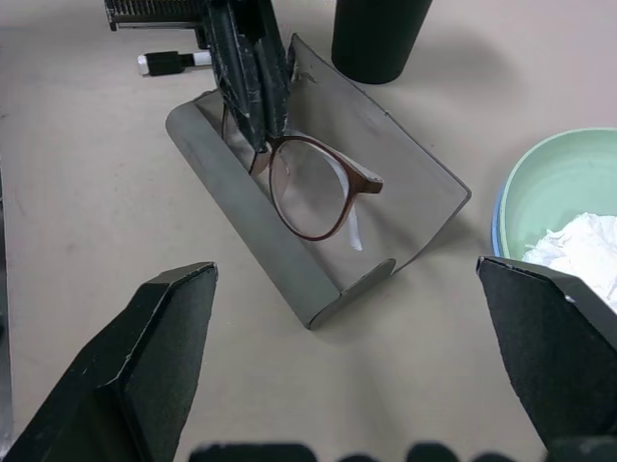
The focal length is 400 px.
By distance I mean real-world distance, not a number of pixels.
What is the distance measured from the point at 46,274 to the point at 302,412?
5.91 inches

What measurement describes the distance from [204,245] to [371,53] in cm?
18.1

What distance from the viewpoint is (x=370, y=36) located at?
0.27 metres

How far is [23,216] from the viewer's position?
0.22 metres

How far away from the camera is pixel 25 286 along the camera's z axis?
199mm

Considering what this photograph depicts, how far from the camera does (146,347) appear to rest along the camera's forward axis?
6.4 cm

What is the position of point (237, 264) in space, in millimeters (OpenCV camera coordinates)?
(-39, 19, 218)

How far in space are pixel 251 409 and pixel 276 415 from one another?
0.039ft

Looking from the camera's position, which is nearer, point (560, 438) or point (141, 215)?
point (560, 438)

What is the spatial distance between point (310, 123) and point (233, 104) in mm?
73

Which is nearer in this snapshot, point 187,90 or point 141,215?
point 141,215

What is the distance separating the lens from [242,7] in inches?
7.32

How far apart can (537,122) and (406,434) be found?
0.811ft

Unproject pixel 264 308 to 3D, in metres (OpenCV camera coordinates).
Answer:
(-0.023, 0.041, 0.207)

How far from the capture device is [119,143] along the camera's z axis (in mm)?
252

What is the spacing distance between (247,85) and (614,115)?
300 millimetres

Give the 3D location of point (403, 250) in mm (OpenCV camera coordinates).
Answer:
(55, 11, 230)

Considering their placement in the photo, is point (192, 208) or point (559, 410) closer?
point (559, 410)

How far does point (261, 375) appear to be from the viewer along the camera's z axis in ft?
0.62

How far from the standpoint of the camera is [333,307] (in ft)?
0.64

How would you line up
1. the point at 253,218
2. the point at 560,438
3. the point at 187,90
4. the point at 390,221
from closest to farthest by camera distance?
the point at 560,438
the point at 253,218
the point at 390,221
the point at 187,90

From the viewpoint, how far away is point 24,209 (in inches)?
8.70

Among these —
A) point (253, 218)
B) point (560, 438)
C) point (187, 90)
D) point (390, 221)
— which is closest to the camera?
point (560, 438)
